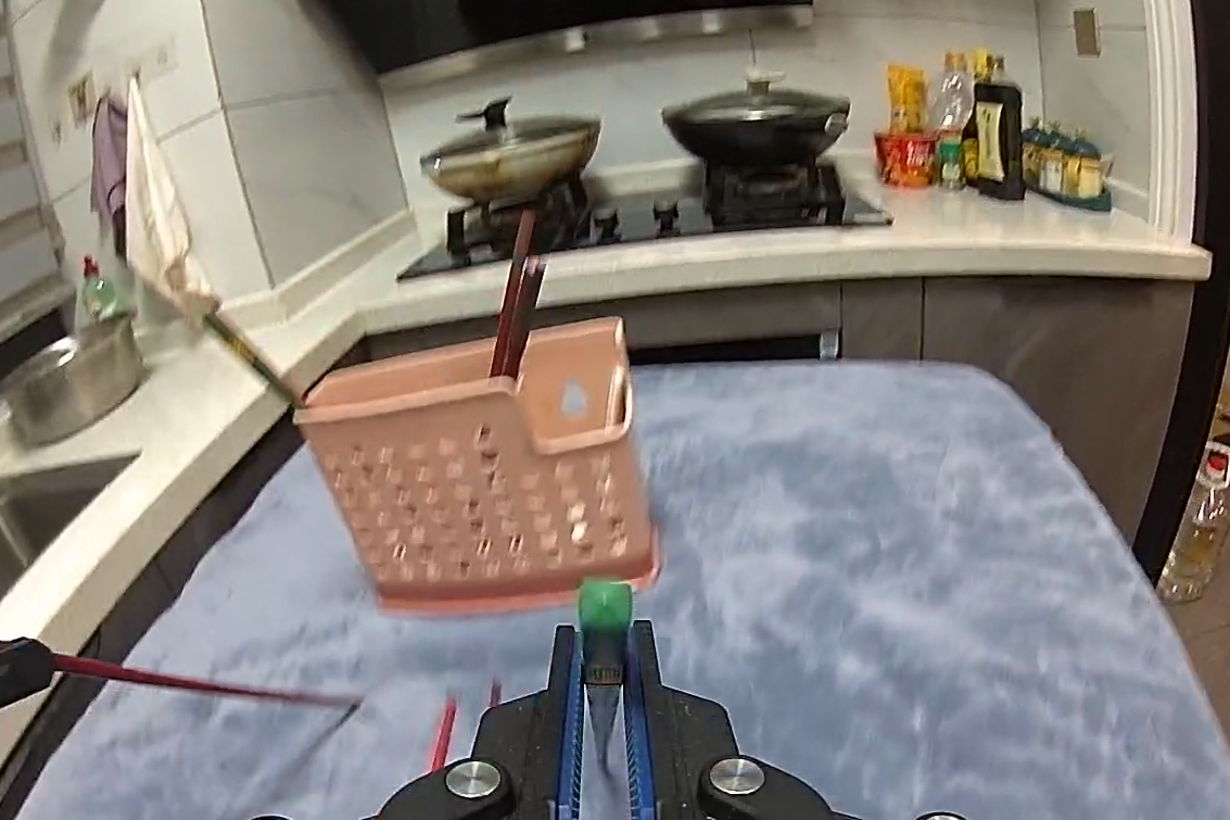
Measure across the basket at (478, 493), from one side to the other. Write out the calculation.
True size: about 16.0 cm
Edge pixels: (454, 346), (503, 608)
Size in pixels = sqrt((503 - 454)^2 + (608 - 346)^2) = 267 px
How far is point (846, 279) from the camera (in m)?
0.828
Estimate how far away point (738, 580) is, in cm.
37.9
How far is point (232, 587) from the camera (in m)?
0.474
